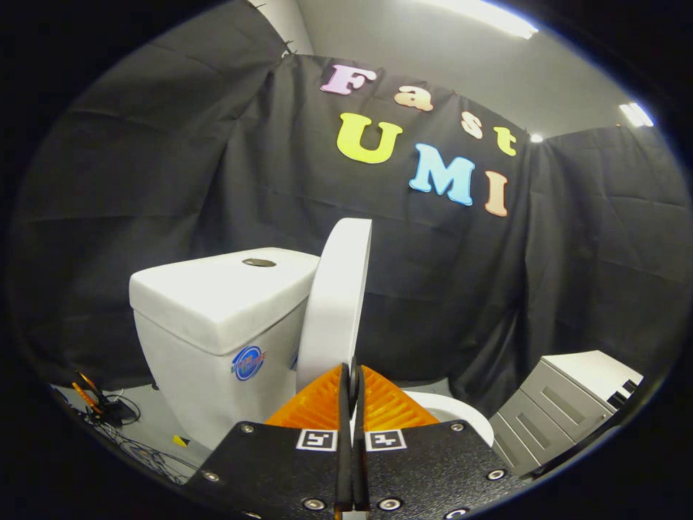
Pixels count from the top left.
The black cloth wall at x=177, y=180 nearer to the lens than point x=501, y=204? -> Yes
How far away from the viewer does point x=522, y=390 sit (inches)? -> Maybe 15.1 inches.
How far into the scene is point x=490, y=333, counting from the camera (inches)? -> It's about 40.3 inches away.
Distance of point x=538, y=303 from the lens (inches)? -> Roughly 34.0 inches from the viewpoint.
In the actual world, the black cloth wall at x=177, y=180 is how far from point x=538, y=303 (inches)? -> Around 67.2 inches.
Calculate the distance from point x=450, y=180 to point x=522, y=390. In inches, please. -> I get 43.2 inches.
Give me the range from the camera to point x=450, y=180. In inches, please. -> Maybe 42.2 inches.
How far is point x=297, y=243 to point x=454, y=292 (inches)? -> Roughly 30.4 inches.
